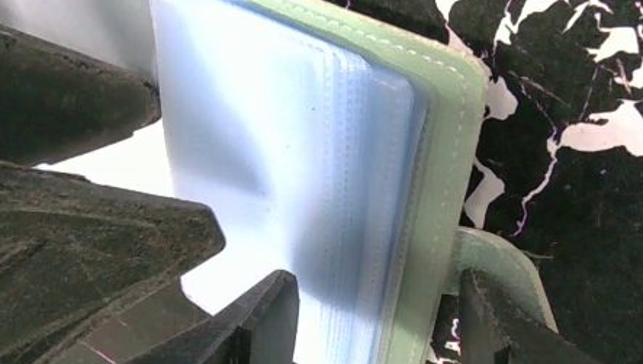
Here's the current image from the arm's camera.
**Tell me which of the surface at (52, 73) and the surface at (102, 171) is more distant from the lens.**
The surface at (102, 171).

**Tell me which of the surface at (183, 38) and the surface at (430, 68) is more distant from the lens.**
The surface at (183, 38).

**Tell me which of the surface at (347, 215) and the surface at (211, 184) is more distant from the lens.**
The surface at (211, 184).

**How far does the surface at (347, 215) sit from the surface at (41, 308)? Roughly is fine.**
6 centimeters.

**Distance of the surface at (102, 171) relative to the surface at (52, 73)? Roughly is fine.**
5 centimeters.

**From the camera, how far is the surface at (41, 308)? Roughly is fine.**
12 centimeters.

